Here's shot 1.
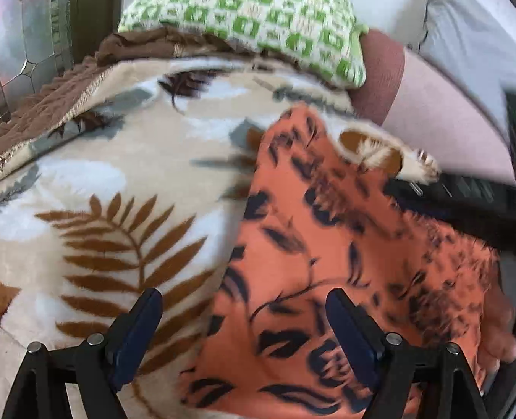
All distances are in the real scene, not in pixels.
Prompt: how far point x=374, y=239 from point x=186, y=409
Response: 7.4 inches

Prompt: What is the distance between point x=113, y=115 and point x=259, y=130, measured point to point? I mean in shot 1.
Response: 6.9 inches

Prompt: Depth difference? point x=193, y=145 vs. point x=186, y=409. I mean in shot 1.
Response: 5.4 inches

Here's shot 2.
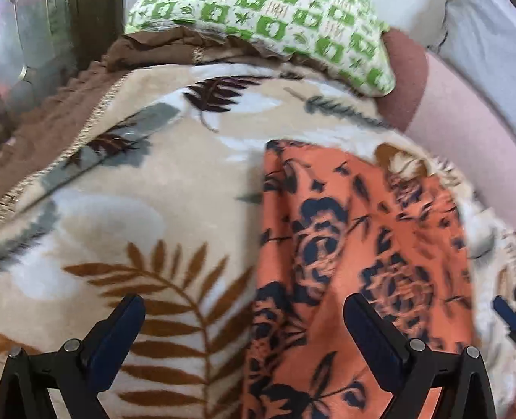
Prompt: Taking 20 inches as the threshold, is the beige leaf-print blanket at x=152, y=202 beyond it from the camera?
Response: no

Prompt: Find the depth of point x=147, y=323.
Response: 5.0 inches

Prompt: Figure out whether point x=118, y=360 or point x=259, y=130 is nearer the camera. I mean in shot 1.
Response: point x=118, y=360

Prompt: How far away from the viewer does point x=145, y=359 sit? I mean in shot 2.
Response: 4.4 inches

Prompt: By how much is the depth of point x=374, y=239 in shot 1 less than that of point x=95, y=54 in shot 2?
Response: 13.9 inches

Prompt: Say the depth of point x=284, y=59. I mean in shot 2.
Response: 12.0 inches

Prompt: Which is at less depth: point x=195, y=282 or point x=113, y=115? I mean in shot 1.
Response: point x=195, y=282

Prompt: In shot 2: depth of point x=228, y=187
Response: 8.1 inches

